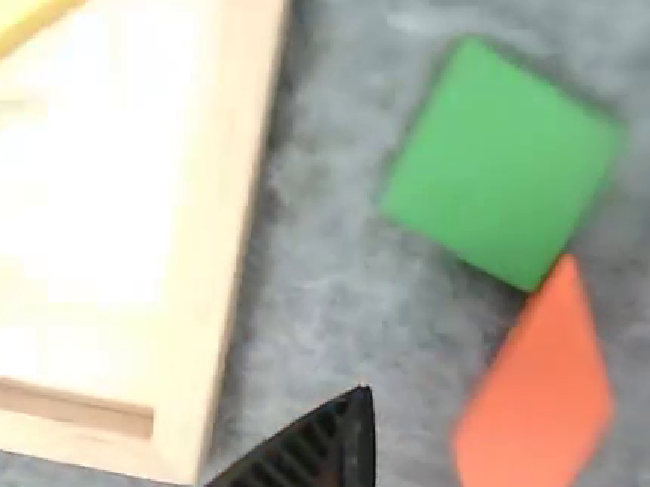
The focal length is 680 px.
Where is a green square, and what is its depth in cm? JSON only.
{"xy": [504, 162], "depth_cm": 13.2}
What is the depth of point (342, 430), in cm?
11.4
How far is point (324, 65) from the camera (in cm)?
13.3
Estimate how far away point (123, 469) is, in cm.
14.7
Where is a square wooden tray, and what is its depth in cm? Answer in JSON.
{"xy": [94, 162], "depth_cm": 13.3}
